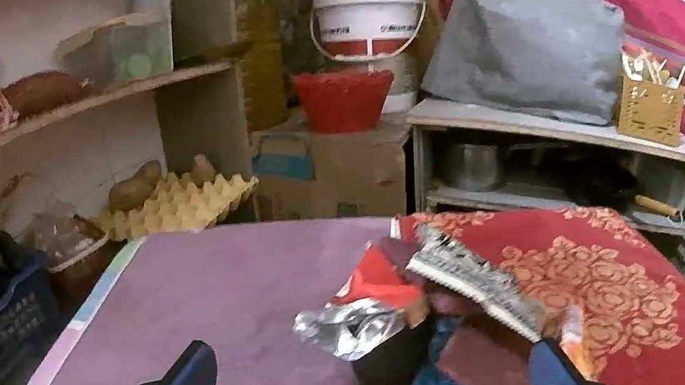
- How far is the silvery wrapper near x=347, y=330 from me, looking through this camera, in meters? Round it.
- It's 0.19 meters away.
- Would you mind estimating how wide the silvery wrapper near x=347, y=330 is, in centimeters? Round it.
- I'd estimate 3 centimeters.
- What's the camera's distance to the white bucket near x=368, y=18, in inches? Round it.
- Estimated at 33 inches.
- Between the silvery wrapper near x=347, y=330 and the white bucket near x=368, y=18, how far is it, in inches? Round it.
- About 34 inches apart.
